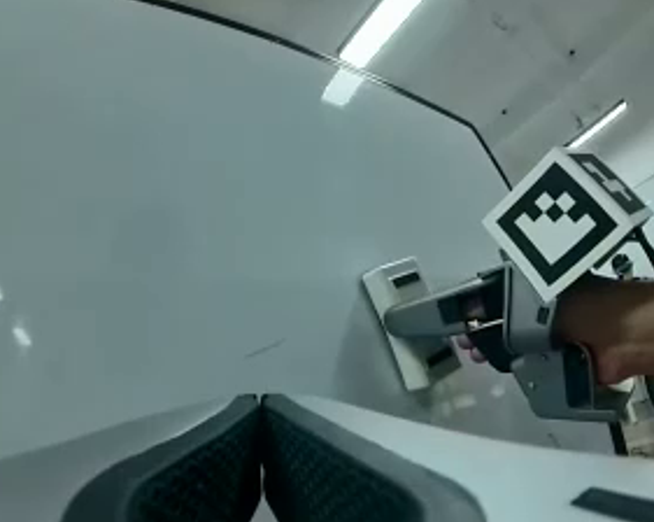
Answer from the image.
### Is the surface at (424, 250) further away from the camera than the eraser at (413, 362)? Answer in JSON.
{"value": true}

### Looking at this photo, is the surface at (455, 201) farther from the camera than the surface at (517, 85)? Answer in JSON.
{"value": false}

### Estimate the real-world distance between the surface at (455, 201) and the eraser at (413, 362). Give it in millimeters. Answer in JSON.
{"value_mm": 335}

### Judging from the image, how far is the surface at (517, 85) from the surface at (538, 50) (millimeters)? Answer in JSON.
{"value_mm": 489}

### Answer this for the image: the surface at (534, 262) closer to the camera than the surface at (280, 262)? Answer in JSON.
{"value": true}

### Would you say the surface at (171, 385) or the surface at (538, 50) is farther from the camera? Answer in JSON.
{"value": "surface at (538, 50)"}

